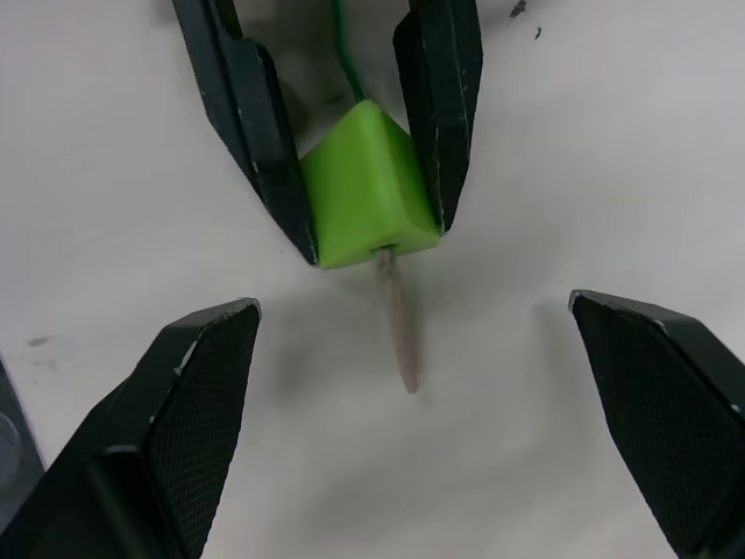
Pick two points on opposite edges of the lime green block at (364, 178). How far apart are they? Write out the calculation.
True span: about 3.1 cm
Opposite edges: (350, 110), (379, 247)
Span in pixels = sqrt((379 - 350)^2 + (247 - 110)^2) = 140 px
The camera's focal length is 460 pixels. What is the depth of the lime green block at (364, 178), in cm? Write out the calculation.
Depth = focal length * true span / span in pixels = 460 * 3.1 / 140 = 10.2 cm
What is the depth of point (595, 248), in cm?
12.2
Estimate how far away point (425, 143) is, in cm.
10.9
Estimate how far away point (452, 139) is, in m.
0.104
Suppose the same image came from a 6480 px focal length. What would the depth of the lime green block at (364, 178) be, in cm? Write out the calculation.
Depth = focal length * true span / span in pixels = 6480 * 3.1 / 140 = 143.5 cm
